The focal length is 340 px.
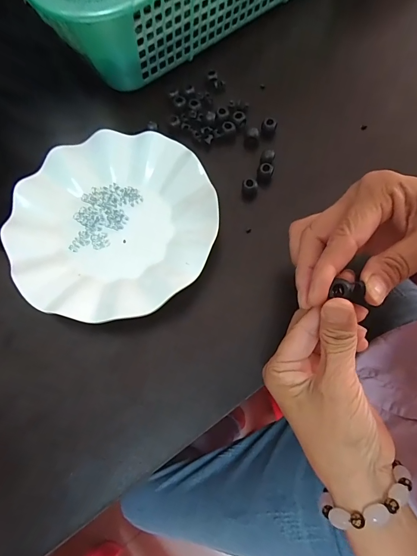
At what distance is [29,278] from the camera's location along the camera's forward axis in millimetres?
293

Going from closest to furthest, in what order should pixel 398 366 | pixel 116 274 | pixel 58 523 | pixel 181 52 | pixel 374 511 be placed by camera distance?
pixel 374 511 < pixel 58 523 < pixel 116 274 < pixel 398 366 < pixel 181 52

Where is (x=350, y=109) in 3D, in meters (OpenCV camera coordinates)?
(0.151, -0.176, 0.372)

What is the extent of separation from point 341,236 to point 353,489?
5.91 inches

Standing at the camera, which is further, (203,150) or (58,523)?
(203,150)

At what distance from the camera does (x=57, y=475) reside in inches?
9.74

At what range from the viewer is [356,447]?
18.4cm

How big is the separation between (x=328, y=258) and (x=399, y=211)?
0.178ft

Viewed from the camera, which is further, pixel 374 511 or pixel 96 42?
pixel 96 42

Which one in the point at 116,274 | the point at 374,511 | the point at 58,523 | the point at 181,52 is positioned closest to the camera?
the point at 374,511

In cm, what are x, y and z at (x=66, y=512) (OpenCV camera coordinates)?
(-10.3, 17.1, 23.4)

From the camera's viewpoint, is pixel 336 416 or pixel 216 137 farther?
pixel 216 137

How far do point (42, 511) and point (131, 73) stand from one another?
1.312 feet

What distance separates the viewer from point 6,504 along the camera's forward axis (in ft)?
0.791

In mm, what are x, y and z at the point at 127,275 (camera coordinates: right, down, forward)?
(-71, -1, 302)

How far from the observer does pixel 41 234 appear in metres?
0.315

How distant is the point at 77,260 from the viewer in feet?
1.024

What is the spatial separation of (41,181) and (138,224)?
0.331 ft

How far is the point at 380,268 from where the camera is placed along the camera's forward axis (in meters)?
0.204

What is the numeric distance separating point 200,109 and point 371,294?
26.8cm

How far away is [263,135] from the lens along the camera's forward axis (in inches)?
14.05

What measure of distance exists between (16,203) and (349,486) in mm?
346

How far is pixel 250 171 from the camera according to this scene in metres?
0.349
